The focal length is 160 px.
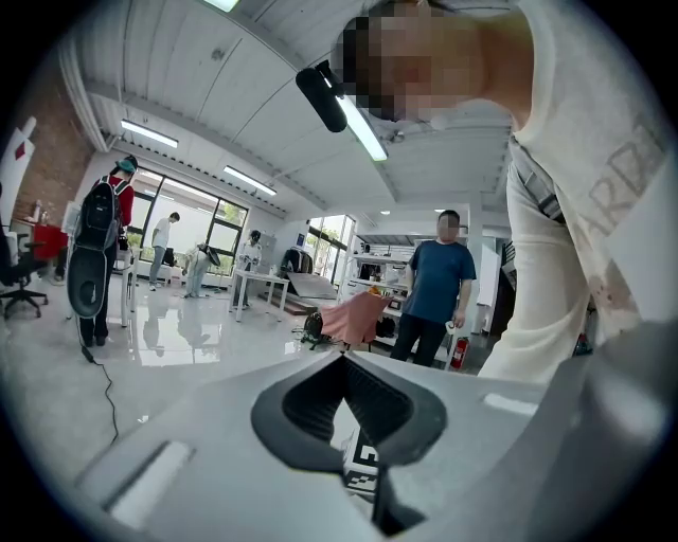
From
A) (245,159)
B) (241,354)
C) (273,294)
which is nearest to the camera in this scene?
(241,354)

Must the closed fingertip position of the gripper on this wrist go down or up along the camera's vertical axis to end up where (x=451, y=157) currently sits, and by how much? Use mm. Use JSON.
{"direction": "up", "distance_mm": 1676}

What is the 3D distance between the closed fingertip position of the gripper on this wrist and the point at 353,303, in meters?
1.48

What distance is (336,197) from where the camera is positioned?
12.072ft

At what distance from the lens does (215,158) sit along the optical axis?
246.0 centimetres

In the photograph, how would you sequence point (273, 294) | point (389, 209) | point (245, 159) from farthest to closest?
point (273, 294) → point (389, 209) → point (245, 159)

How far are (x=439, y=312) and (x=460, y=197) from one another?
2353mm

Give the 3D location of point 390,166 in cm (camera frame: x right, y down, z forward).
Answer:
(80.3, -174.0, 227.6)

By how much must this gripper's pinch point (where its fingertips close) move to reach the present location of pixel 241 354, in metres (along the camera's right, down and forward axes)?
(-1.054, 0.803, 1.278)

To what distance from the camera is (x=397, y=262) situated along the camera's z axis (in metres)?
2.45

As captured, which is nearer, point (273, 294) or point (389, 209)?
point (389, 209)

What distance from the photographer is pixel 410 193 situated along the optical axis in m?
2.85

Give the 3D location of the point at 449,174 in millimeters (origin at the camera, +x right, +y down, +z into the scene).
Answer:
(1722, -1567, 2009)

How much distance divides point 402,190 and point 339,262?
14.626ft

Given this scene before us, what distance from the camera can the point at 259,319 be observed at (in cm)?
258.4

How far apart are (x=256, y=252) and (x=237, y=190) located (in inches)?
102.91

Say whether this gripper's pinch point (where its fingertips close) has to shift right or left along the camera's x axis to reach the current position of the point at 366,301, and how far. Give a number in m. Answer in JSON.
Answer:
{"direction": "right", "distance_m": 0.236}

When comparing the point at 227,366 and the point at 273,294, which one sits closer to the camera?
the point at 227,366

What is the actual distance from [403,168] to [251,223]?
4483 mm

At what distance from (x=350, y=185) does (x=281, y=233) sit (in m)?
3.33

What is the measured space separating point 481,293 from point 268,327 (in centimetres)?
562.5

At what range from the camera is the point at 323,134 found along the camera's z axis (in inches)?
73.43

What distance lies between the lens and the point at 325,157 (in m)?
2.36

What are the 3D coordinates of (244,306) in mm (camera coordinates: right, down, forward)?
(-1973, 698, 2896)

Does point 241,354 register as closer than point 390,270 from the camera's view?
Yes

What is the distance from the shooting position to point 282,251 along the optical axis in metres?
5.56

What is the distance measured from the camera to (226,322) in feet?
6.64
